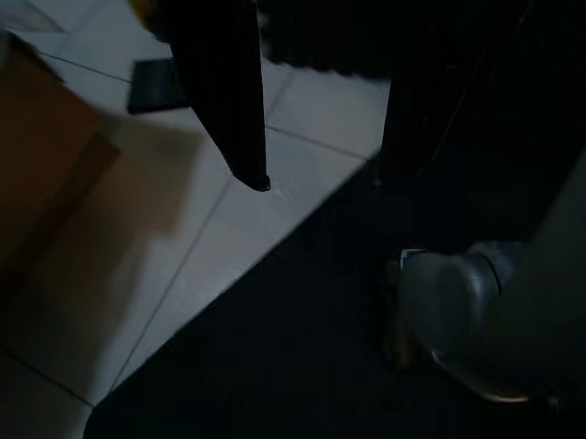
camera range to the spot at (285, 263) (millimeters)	630
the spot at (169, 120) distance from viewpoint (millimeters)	809
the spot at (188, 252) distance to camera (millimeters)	664
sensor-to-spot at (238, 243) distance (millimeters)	662
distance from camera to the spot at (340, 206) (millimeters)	664
